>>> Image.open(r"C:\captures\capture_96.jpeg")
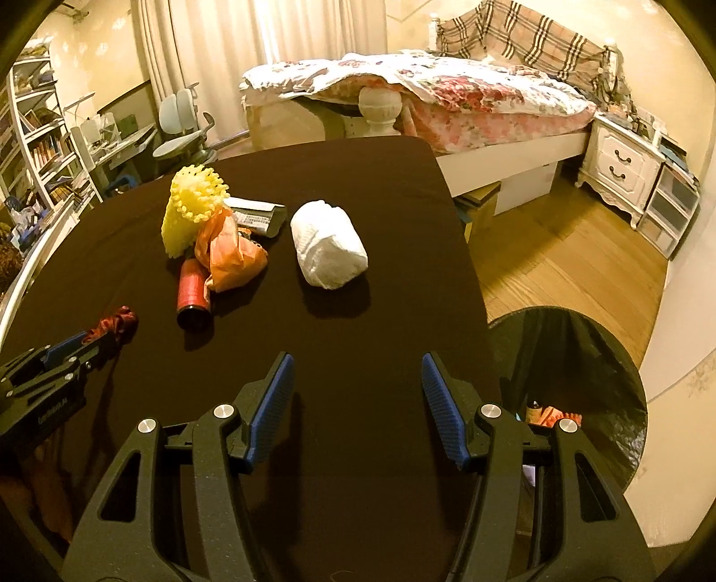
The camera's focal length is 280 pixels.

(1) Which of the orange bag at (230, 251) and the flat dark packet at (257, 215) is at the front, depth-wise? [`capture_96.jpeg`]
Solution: The orange bag.
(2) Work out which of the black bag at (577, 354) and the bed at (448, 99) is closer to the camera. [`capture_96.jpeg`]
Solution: The black bag.
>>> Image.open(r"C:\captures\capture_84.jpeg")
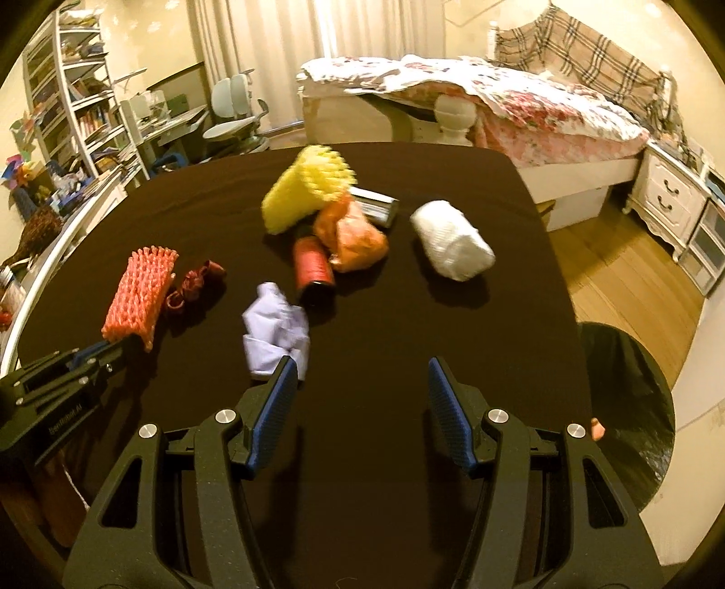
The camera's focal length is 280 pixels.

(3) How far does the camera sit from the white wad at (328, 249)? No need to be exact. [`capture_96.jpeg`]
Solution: About 142 millimetres.
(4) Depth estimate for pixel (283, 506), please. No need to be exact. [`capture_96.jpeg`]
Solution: About 90 millimetres.
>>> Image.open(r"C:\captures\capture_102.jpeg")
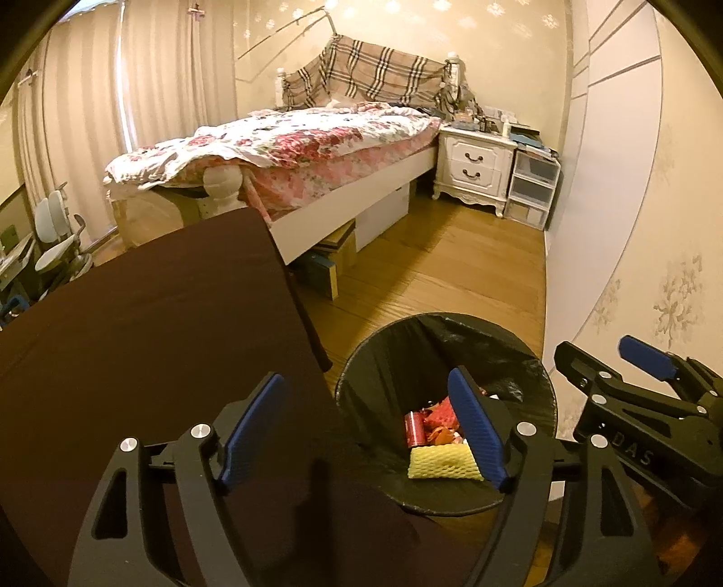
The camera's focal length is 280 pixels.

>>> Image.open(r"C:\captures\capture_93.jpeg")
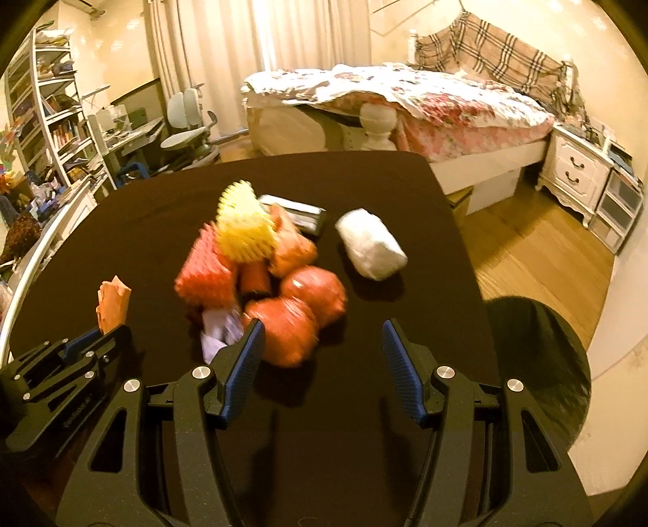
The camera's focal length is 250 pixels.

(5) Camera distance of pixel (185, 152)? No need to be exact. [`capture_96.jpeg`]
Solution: About 1771 millimetres.
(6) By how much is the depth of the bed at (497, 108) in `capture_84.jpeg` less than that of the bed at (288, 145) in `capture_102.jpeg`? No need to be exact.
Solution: 186 millimetres.
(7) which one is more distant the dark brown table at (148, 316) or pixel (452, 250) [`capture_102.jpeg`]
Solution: Pixel (452, 250).
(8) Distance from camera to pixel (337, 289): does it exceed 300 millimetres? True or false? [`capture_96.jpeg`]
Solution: False.
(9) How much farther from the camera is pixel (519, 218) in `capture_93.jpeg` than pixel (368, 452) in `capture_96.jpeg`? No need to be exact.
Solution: 989 millimetres.
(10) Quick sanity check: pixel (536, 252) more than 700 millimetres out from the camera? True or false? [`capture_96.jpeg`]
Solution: True.
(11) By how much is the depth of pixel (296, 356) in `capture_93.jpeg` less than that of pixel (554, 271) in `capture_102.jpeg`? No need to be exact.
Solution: 895 millimetres.
